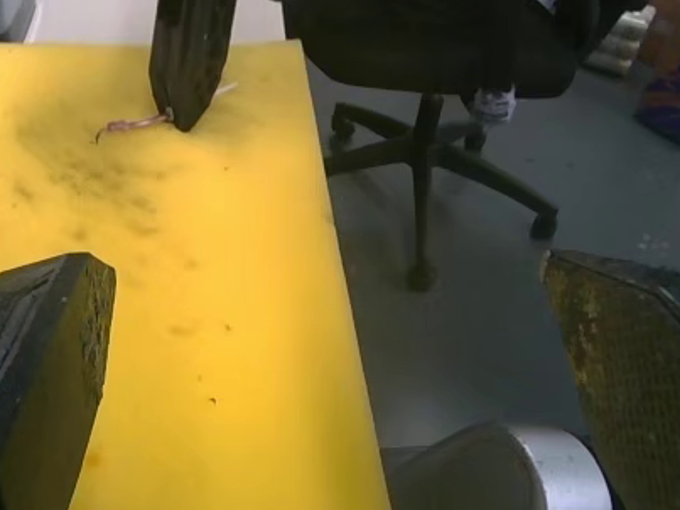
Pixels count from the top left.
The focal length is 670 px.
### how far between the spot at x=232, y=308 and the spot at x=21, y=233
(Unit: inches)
~3.2 inches

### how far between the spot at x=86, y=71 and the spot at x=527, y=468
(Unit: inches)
~10.9 inches

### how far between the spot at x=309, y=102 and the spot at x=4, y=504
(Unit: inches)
~10.4 inches

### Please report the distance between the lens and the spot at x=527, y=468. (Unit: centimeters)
~32.3 centimeters

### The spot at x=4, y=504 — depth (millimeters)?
~57 millimeters

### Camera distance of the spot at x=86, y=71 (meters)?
~0.300 meters

